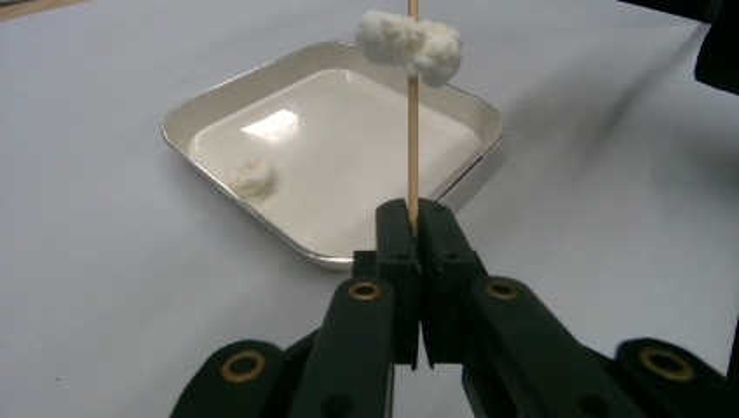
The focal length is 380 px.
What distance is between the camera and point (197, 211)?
0.185m

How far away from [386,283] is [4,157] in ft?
0.795

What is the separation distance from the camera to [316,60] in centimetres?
26.9

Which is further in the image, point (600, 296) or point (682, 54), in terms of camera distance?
point (682, 54)

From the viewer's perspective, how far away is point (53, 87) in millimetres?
248

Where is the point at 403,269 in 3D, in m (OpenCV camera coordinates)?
(0.007, 0.012, 0.077)

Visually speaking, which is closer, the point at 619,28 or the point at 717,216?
the point at 717,216

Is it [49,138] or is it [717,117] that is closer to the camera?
[49,138]

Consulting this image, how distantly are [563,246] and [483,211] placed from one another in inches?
1.63

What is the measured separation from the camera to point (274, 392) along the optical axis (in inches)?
2.08

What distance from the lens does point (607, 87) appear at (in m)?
0.288

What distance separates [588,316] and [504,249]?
1.72 inches

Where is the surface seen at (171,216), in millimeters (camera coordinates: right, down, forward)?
(-96, 4, 182)

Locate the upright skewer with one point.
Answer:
(413, 138)

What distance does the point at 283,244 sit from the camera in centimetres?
17.5

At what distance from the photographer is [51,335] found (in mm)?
142

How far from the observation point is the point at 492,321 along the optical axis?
6.1cm

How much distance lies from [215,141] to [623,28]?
15.42 inches
